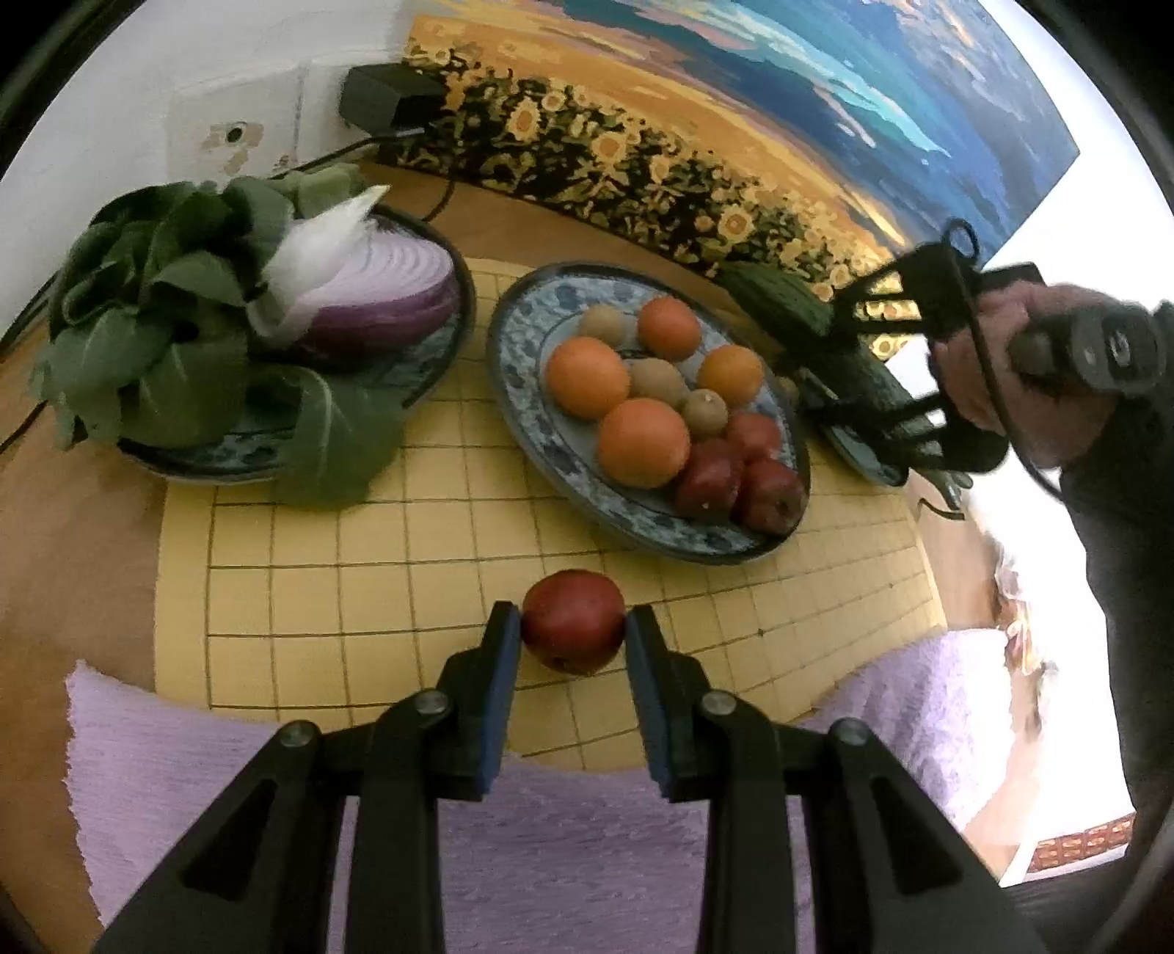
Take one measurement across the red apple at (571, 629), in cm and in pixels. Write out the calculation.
Physical size ≈ 3.0 cm
Endpoints: (568, 674), (577, 569)
Apparent size = √((577 − 568)² + (674 − 569)²) = 105 px
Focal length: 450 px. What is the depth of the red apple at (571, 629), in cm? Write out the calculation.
Distance = focal length × physical size / apparent size = 450 × 3.0 / 105 = 12.9 cm
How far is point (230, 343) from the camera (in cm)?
8.7
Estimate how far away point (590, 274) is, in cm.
22.6
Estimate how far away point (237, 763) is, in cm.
8.6
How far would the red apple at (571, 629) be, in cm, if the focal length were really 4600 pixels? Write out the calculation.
Distance = focal length × physical size / apparent size = 4600 × 3.0 / 105 = 131.4 cm
